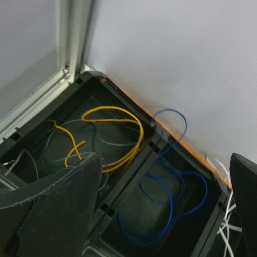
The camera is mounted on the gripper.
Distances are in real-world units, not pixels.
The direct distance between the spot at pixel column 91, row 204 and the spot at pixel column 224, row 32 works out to 173 millimeters.
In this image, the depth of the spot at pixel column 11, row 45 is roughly 256 millimeters.
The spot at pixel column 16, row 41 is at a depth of 258 millimeters.
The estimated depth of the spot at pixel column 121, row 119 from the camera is 357 millimeters.
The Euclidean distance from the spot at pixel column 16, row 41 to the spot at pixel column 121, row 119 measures 162 millimeters.
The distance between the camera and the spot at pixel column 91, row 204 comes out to 132 millimeters.
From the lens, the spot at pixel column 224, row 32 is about 190 millimeters away.
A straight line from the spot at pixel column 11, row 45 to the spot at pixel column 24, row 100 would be 123 millimeters long.
